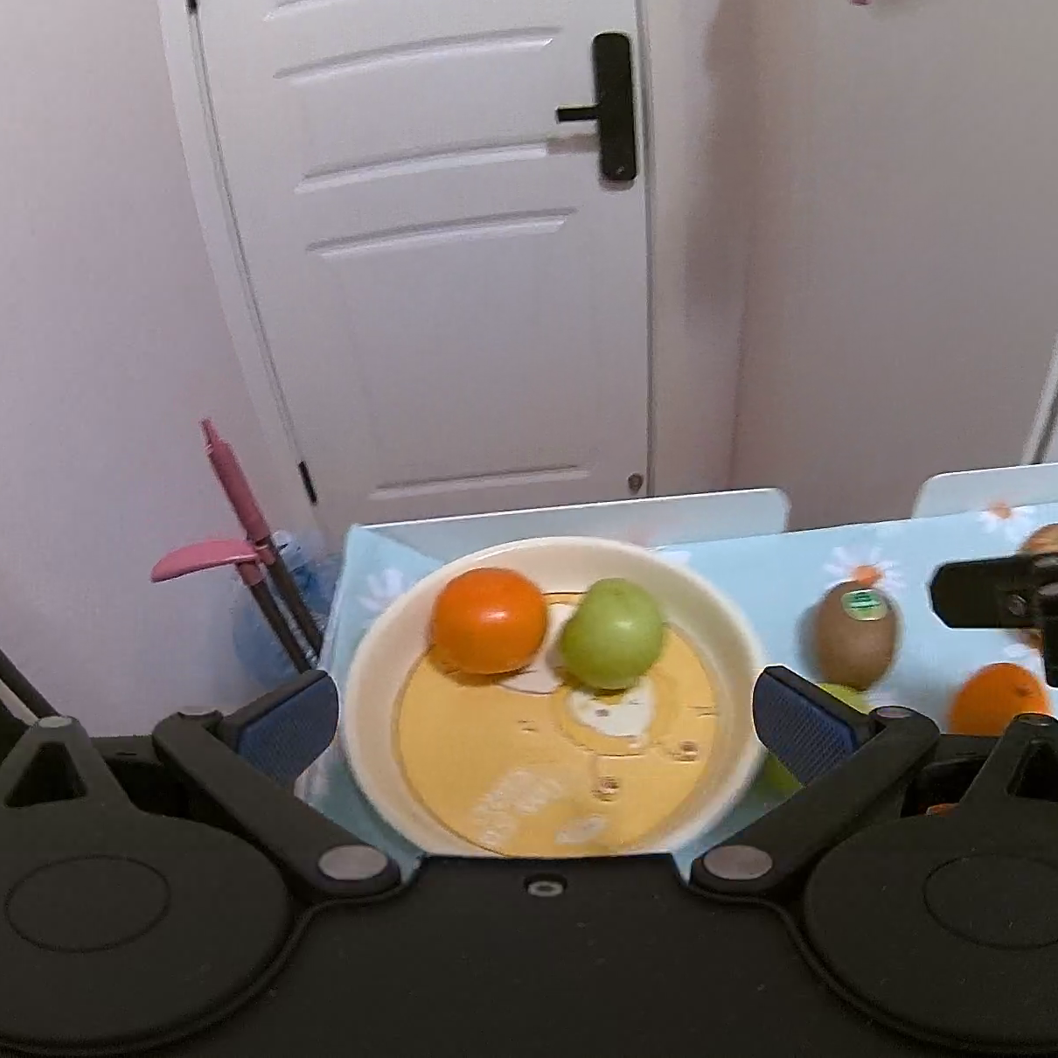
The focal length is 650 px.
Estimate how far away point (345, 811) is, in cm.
26.3
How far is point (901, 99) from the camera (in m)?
0.524
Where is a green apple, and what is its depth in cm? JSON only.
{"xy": [610, 635], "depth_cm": 29.7}
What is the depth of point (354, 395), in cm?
126.4
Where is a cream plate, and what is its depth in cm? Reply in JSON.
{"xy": [379, 692], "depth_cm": 31.1}
